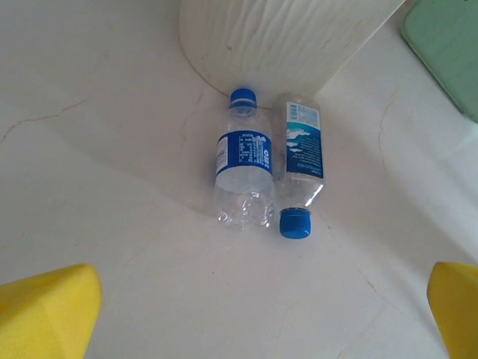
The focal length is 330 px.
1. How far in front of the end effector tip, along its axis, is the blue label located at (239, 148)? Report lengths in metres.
About 0.215 metres.
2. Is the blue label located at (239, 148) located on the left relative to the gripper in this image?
Yes.
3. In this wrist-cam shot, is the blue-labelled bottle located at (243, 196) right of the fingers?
No.
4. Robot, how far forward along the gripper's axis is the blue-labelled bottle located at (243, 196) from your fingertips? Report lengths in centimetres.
About 19.3 centimetres.
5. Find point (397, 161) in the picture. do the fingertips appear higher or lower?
Lower.
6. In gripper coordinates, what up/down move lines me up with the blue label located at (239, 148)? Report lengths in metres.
0.054 metres down.
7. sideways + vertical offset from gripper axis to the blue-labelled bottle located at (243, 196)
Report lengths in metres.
0.016 metres to the left / 0.093 metres down.
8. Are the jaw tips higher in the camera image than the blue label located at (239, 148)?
No.
